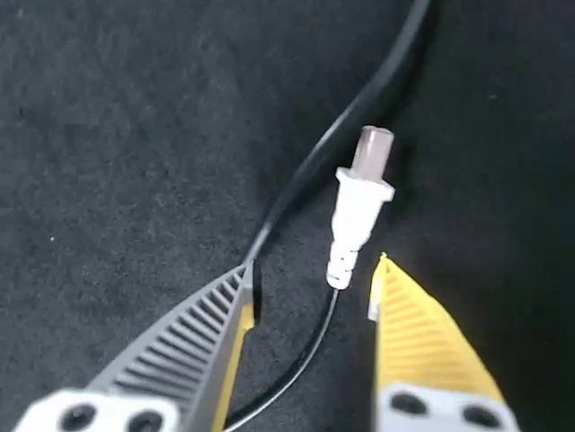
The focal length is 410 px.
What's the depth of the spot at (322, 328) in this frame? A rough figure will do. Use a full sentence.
The estimated depth of the spot at (322, 328) from the camera is 16 centimeters.
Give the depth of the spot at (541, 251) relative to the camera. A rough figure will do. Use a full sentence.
Along the camera's viewing axis, the spot at (541, 251) is 15 centimeters out.
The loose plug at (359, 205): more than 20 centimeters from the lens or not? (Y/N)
N
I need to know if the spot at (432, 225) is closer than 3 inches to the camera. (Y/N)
N
